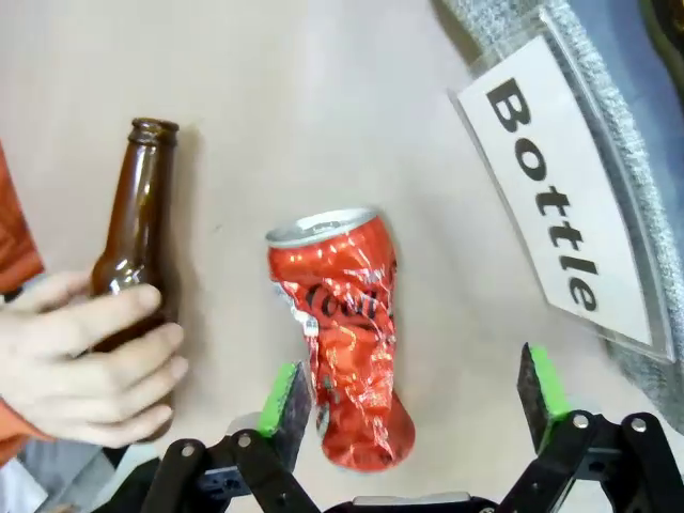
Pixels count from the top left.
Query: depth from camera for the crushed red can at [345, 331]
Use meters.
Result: approx. 0.169 m
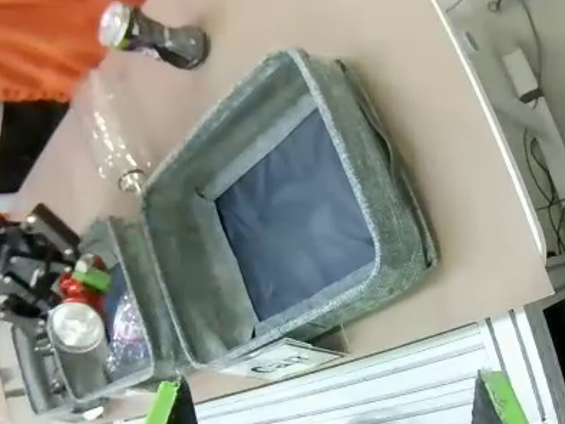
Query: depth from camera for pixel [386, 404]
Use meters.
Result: approx. 0.584 m
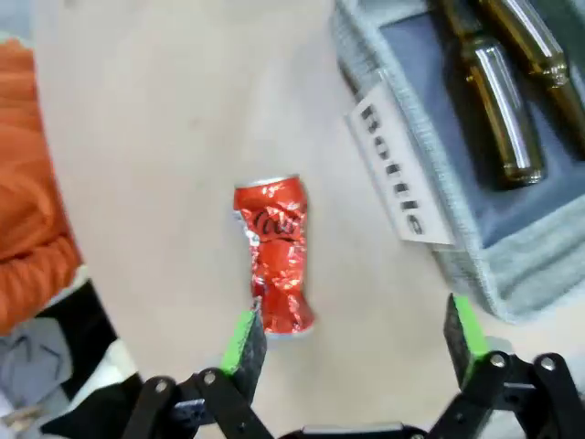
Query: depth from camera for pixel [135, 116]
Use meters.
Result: approx. 0.287 m
